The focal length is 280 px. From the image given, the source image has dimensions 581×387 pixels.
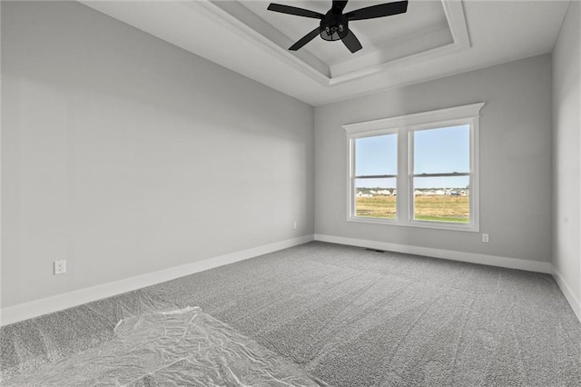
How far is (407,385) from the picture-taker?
60.3 inches

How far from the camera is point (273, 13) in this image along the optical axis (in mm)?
3260

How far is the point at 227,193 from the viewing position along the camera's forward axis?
13.2 ft

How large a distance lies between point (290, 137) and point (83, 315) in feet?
12.9

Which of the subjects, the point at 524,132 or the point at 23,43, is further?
the point at 524,132

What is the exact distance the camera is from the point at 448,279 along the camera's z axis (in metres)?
3.32

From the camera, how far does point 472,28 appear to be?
3.07 m

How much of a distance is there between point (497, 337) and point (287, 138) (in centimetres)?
403

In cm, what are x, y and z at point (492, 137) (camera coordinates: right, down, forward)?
(282, -78, 389)

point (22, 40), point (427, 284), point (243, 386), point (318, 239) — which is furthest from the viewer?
point (318, 239)

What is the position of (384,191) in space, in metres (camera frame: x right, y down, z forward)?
(1.68, -0.04, 4.98)

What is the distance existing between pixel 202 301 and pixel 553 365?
2648mm

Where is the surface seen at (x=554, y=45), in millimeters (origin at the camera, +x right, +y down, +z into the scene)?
(3154, -1764, 3332)

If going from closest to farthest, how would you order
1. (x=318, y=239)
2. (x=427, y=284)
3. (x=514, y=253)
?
(x=427, y=284) < (x=514, y=253) < (x=318, y=239)

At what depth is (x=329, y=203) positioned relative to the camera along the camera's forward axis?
5562 millimetres

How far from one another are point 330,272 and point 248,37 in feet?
9.90

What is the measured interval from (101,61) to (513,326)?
4.36m

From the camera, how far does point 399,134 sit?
15.5 feet

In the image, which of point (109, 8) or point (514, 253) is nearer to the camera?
point (109, 8)

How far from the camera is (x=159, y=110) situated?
10.6ft

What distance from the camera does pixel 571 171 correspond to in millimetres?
2592

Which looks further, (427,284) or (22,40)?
(427,284)

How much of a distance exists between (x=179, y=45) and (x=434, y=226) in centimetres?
441
